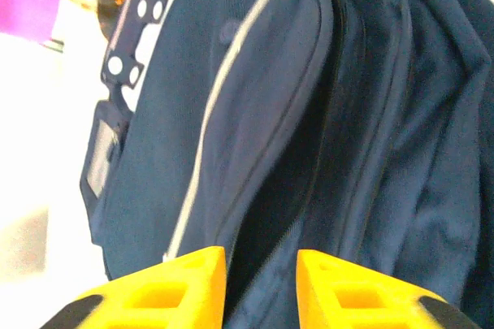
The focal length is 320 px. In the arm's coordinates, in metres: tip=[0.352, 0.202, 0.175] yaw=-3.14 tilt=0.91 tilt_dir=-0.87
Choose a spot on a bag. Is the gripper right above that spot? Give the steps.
Bag: pixel (305, 84)
Going straight down, the gripper lands at: (365, 245)
Error right in the picture ≈ -0.005 m
Error up in the picture ≈ 0.069 m
Picture right, in the arm's axes = (cos(yaw), sin(yaw)) = (cos(-3.14), sin(-3.14)) = (-1.000, -0.002)
Picture up, in the arm's axes = (-sin(yaw), cos(yaw)) = (0.002, -1.000)
Move = error right × picture right + error up × picture up = -0.005 × (-1.000, -0.002) + 0.069 × (0.002, -1.000) = (0.005, -0.069) m
Goal = tip + move = (0.352, 0.202) + (0.005, -0.069) = (0.357, 0.133) m
Length of the move = √(0.005² + (-0.069)²) = 0.069 m
Lined up (within 0.02 m)? 0.069 ≥ 0.02, so no
